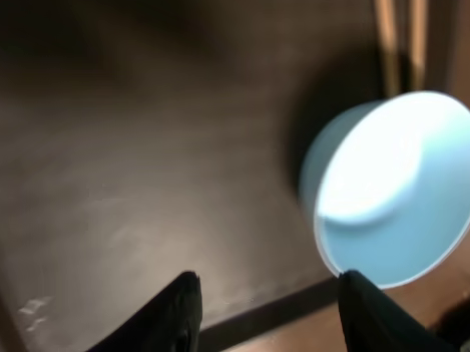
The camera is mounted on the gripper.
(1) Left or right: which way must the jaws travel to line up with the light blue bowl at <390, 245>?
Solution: right
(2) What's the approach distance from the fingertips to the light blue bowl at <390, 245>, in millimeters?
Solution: 111 mm
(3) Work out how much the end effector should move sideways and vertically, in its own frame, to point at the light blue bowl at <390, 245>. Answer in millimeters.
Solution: right 87 mm; down 74 mm
